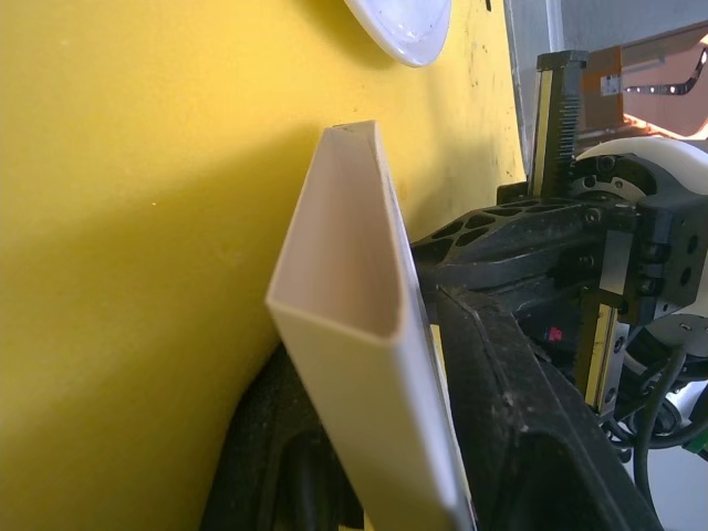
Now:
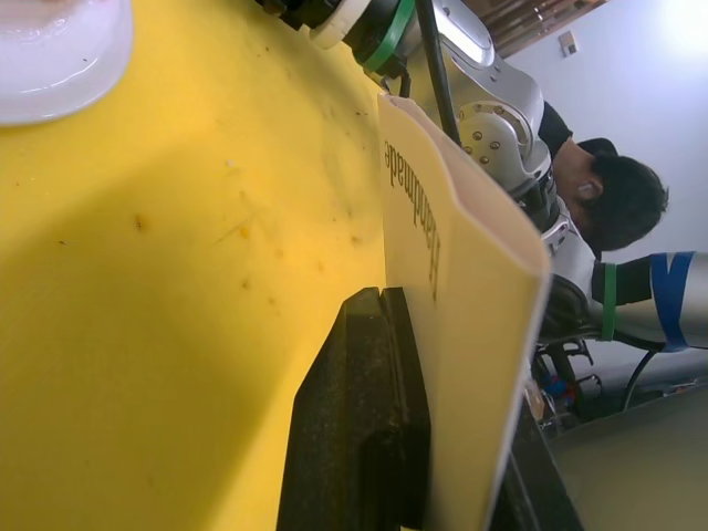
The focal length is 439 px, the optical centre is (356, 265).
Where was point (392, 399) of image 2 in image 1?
on the gripper
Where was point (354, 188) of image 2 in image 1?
hidden
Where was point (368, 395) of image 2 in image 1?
on the gripper
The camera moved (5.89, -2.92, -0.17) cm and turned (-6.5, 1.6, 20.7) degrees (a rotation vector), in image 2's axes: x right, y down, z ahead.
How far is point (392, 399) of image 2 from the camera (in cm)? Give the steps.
Same point in image 1: it moves with the camera, so can't triangulate
Depth by eye ≈ 6.0 cm
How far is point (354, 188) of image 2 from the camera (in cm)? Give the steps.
Same point in image 1: hidden, so can't triangulate
Depth by eye ≈ 27.1 cm
